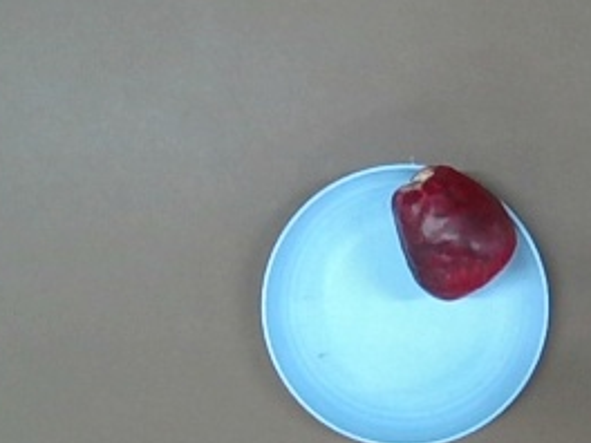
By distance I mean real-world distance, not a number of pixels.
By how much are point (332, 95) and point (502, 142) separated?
0.410 ft

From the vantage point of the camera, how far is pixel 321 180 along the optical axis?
2.054ft

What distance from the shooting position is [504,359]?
599 millimetres

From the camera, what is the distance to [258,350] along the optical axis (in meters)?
0.640

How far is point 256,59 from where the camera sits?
629 mm

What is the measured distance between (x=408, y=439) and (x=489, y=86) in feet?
0.840

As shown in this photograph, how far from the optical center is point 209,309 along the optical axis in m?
0.644

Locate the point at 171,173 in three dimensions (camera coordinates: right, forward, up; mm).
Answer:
(-86, 643, 34)

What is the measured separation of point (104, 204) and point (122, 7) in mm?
139

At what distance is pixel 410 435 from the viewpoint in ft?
1.985

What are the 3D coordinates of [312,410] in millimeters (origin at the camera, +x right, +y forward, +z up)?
(13, 611, -133)

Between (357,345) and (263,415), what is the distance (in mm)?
88

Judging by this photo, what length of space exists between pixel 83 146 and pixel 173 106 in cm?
7.1

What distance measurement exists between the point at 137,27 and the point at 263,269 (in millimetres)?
191

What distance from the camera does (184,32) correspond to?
636 millimetres

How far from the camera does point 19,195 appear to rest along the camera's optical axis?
66.1cm

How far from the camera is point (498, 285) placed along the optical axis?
1.971ft

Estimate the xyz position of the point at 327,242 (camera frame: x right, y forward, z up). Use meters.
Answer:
(0.024, 0.617, -0.015)
